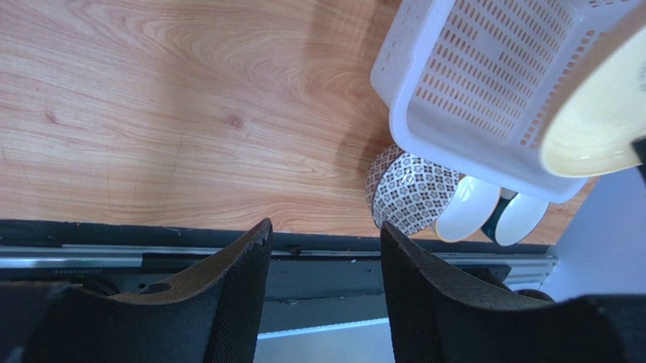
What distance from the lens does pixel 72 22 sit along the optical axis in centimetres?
21.7

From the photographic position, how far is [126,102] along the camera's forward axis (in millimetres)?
251

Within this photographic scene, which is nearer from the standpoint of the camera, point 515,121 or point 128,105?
point 128,105

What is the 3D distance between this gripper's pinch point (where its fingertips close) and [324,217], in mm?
245

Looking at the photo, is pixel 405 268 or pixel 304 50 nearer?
pixel 405 268

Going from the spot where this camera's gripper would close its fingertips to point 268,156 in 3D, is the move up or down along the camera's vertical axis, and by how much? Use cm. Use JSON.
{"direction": "up", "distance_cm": 4.7}

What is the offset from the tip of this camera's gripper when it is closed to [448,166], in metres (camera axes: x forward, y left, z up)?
(0.139, -0.107, 0.035)

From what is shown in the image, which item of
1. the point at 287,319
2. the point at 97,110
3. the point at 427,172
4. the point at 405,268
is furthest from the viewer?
the point at 287,319

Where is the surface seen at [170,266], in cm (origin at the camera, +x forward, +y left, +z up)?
(32.9, 15.8, -8.3)

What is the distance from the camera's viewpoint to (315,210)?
1.255ft

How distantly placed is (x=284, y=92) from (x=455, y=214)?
0.293 meters

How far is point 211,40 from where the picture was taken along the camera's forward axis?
257 millimetres

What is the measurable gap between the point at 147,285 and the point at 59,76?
19.5 cm

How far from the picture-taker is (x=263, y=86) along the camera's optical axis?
292 mm

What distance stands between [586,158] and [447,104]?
0.156 metres

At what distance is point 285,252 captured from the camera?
41.0 centimetres

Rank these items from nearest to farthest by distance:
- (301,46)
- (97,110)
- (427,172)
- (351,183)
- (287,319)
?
1. (97,110)
2. (301,46)
3. (427,172)
4. (351,183)
5. (287,319)

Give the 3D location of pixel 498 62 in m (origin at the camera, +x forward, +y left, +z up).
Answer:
(0.395, -0.208, 0.148)

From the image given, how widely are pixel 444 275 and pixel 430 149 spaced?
0.201 m

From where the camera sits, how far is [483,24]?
0.358 m

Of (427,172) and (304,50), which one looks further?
(427,172)

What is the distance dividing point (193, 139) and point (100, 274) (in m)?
0.152

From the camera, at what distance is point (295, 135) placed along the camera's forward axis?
1.076 feet

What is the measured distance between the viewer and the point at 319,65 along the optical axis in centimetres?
30.6

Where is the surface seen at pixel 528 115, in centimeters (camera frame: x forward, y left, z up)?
(45.5, -28.2, 9.7)

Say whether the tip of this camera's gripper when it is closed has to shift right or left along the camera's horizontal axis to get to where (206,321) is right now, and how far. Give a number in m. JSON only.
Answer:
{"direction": "left", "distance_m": 0.024}

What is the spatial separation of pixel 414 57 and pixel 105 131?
24.0 centimetres
